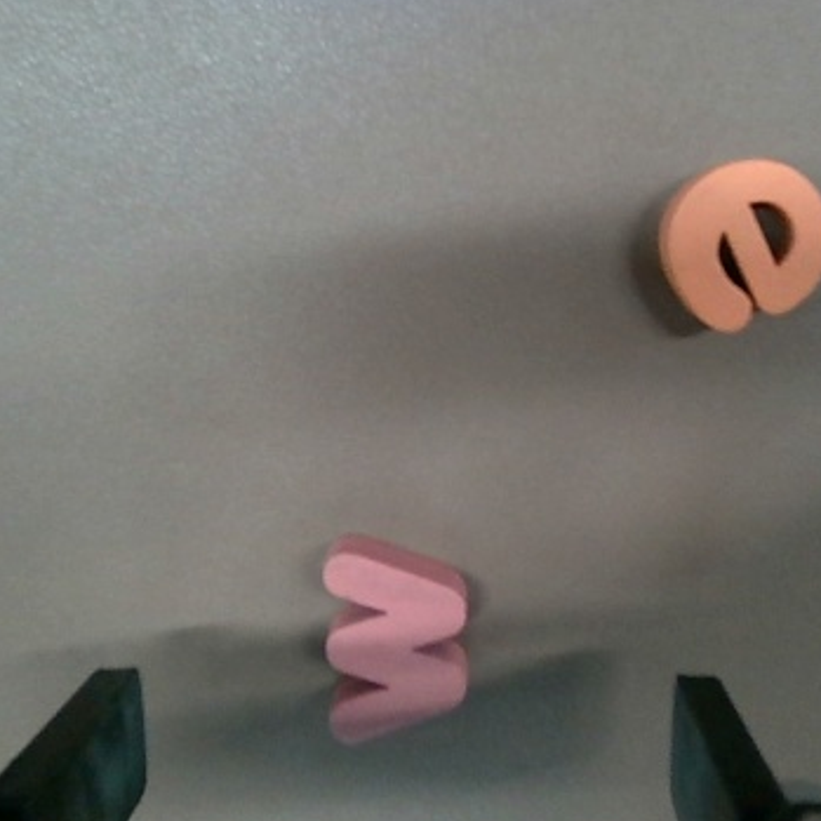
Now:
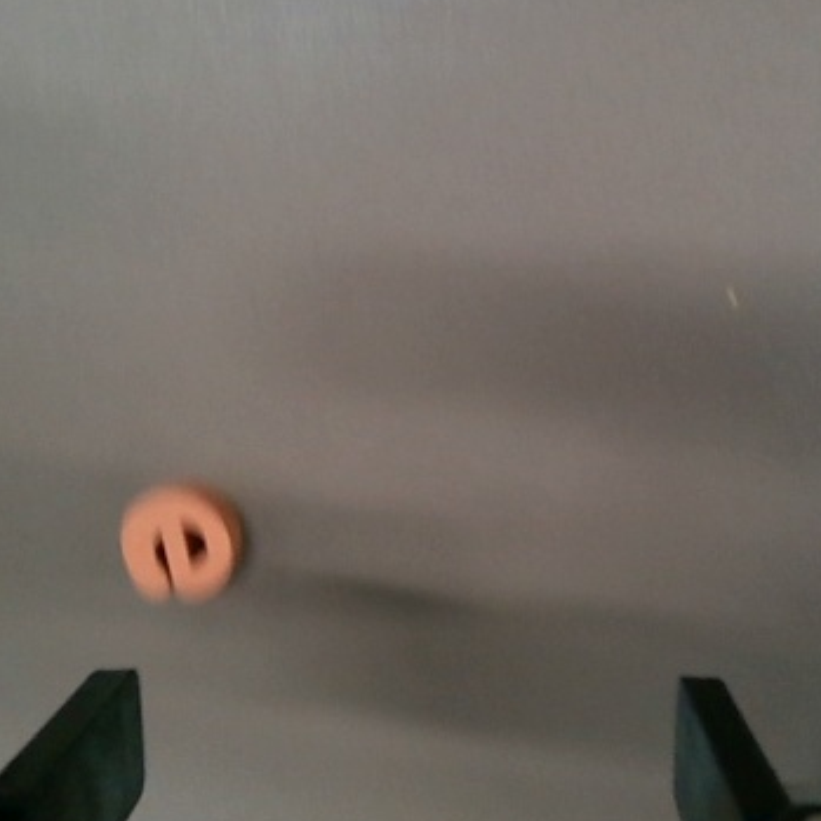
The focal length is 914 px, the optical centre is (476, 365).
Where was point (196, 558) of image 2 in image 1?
[776, 258]
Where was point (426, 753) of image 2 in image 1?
out of view
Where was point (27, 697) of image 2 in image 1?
[570, 570]
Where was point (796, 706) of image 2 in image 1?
out of view
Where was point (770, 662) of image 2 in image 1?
out of view
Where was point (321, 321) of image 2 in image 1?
out of view
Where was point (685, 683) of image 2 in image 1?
on the gripper
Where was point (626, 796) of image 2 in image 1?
out of view
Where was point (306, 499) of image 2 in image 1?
out of view
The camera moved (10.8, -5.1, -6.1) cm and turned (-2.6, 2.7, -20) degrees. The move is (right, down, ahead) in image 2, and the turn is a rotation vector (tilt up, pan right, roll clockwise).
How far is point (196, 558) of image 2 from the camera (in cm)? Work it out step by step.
Match in image 1: (776, 258)
Lens distortion: small
Without the rotation = (776, 258) rotated by (2.6, -2.7, 20) degrees = (756, 319)
Disparity in x = 756 - 196 = 560 px
Pixels from centre = 756 - 476 = 280 px
Depth = (focal length × move right - pixels from centre × move ahead) / disparity = (914 × 10.8 - 280 × (-6.1)) / 560 = (9871.2 - (-1708)) / 560 = 11579.2 / 560 = 20.7 cm
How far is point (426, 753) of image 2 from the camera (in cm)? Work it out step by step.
Match in image 1: out of view, so can't triangulate
Estimated depth ≈ 22.4 cm
